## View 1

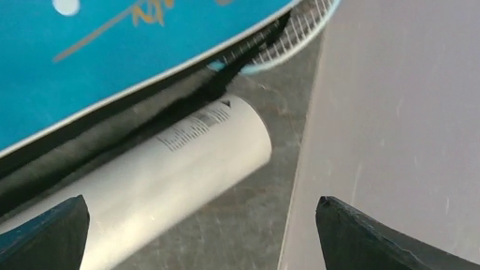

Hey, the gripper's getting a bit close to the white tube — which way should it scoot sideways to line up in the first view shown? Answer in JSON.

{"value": "left"}

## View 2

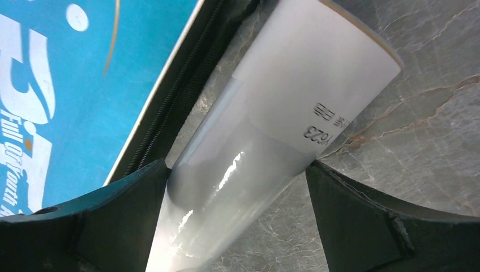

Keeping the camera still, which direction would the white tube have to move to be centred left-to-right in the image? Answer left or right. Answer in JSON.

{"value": "left"}

